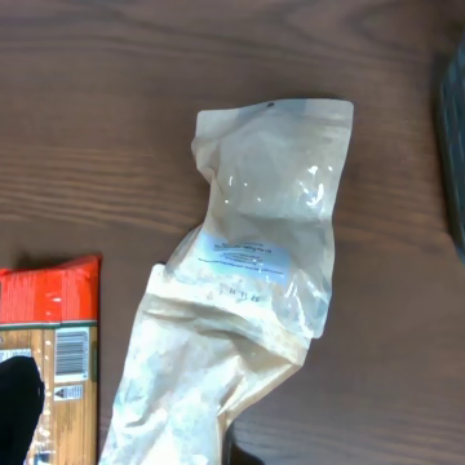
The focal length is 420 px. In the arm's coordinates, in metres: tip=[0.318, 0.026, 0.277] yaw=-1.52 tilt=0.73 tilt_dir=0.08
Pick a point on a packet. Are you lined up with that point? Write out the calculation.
Packet: at (230, 317)
Going straight down, the gripper lands at: (245, 358)
Gap right in the image ≈ -0.013 m
Gap up in the image ≈ 0.034 m
Image right, in the arm's axes = (cos(yaw), sin(yaw)) = (cos(-1.52), sin(-1.52)) = (0.051, -0.999)
Image up, in the arm's axes = (-sin(yaw), cos(yaw)) = (0.999, 0.051)
Move = gap right × image right + gap up × image up = -0.013 × (0.051, -0.999) + 0.034 × (0.999, 0.051) = (0.033, 0.015) m
New position = tip + move = (0.318, 0.026) + (0.033, 0.015) = (0.351, 0.041) m
Length of the move = √(0.033² + 0.015²) = 0.036 m
Lined up (within 0.02 m)? 0.036 ≥ 0.02, so no
